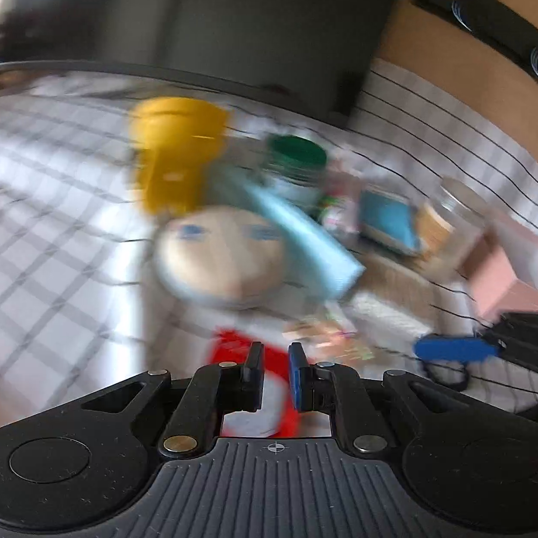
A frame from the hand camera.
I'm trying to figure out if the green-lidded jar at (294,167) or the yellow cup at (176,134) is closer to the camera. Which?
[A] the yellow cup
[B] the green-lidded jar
[A]

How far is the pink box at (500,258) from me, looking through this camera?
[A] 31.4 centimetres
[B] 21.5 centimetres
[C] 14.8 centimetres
[A]

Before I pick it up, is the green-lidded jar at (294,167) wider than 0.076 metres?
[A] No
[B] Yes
[A]

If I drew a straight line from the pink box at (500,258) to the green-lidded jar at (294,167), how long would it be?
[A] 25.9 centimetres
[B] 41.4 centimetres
[A]

